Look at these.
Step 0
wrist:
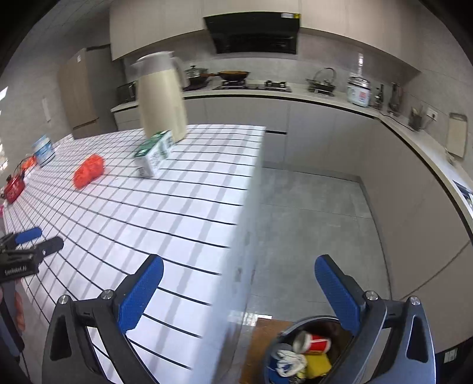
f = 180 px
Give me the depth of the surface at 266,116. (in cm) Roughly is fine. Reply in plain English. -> About 147 cm from the camera.
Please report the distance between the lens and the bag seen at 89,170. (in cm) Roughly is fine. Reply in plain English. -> Somewhere near 34 cm.
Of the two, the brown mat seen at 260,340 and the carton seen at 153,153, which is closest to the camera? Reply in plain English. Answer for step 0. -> Pretty sure it's the carton.
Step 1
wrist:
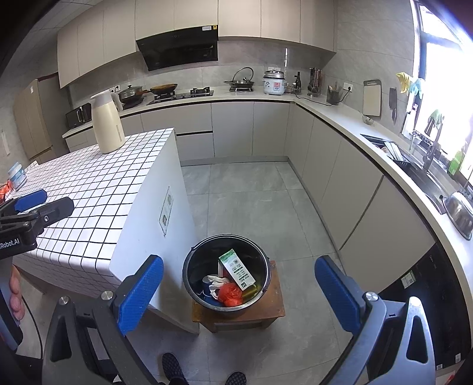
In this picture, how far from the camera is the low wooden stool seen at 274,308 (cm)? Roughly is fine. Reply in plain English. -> I'd say 59 cm.
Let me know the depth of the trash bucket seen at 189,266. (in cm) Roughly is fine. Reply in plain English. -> 49 cm.
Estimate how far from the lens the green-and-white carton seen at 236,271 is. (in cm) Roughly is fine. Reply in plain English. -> The green-and-white carton seen at 236,271 sits about 52 cm away.
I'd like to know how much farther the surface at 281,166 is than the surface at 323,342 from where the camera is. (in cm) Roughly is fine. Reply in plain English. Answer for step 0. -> 150 cm.
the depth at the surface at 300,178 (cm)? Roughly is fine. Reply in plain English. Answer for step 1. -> Somewhere near 178 cm.
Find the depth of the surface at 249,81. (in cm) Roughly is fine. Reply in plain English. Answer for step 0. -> Maybe 168 cm.
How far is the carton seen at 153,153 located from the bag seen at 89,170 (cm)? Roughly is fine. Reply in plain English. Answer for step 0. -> About 20 cm apart.
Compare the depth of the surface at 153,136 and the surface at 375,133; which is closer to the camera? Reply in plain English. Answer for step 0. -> Pretty sure it's the surface at 153,136.
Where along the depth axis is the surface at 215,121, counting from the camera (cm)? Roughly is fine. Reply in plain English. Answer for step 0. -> About 161 cm.
